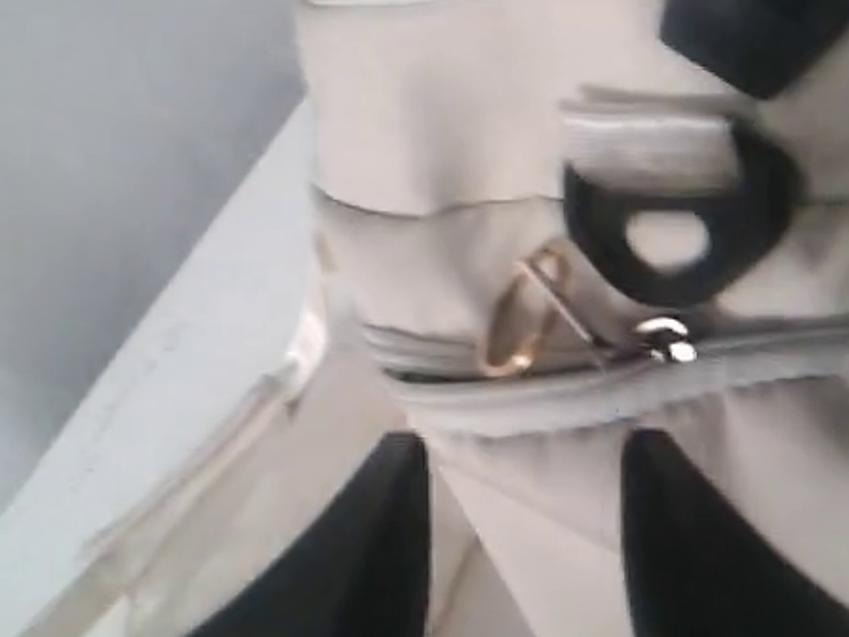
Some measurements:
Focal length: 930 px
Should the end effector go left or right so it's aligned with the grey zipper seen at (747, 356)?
right

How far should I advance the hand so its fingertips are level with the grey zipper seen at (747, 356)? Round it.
~4 cm

